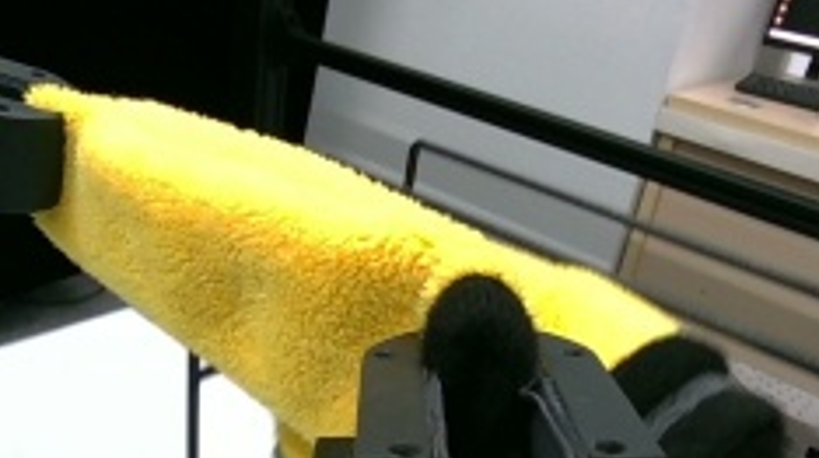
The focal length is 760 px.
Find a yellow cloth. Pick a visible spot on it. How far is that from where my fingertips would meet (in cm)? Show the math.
Where the fingertips would meet: at (464, 390), depth: about 11.2 cm
Yellow cloth: at (278, 260), depth: about 14.1 cm
Ahead = object depth - fingertip depth = 14.1 - 11.2 = 2.9 cm
Right of the fingertips: about -3.2 cm
Down from the fingertips: about -2.2 cm
Straight-line distance = sqrt(ahead^2 + right^2 + down^2) = sqrt(2.9^2 + (-3.2)^2 + (-2.2)^2) = 4.8 cm
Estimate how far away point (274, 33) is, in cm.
149.1
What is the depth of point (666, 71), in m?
1.294
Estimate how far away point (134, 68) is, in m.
1.486
